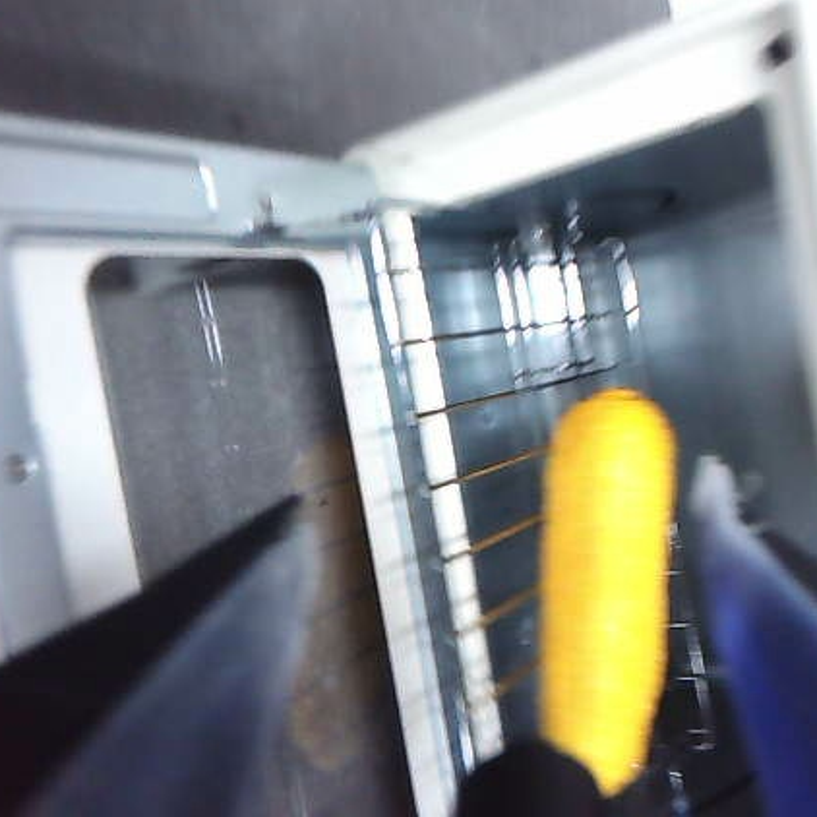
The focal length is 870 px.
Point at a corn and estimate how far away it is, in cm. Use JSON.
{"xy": [606, 587], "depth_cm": 29.4}
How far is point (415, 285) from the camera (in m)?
0.33
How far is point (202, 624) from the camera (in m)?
0.09
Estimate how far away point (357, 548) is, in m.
0.35
